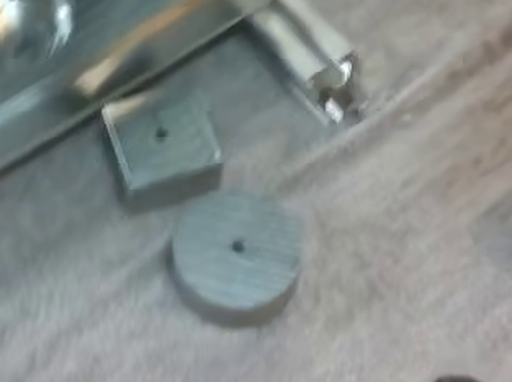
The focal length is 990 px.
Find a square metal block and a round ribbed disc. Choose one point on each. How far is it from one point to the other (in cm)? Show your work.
Square metal block: pixel (164, 141), depth ≈ 39.5 cm
Round ribbed disc: pixel (236, 242), depth ≈ 37.5 cm
Gap across the image ≈ 4.7 cm
Depth gap = 39.5 - 37.5 = 2.0 cm
Straight-line distance = √(gap across the image² + depth gap²) = √(4.7² + 2.0²) = 5.1 cm
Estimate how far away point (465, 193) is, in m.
0.408
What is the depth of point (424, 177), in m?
0.412
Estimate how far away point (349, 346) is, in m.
0.383
